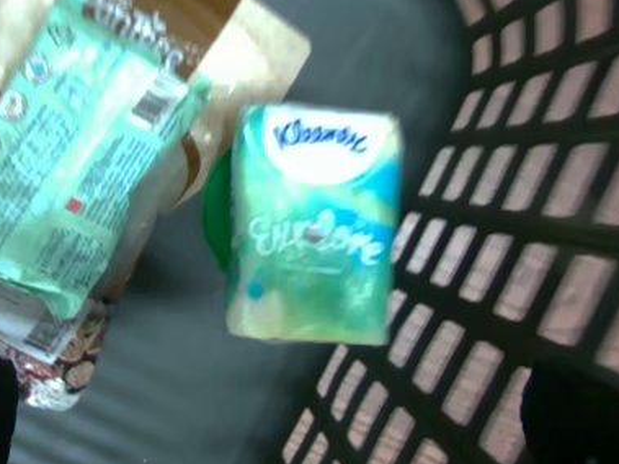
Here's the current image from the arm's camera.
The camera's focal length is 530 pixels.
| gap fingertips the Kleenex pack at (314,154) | 8.5cm. |
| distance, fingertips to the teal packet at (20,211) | 15.4cm. |
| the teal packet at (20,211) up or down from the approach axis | Down. |
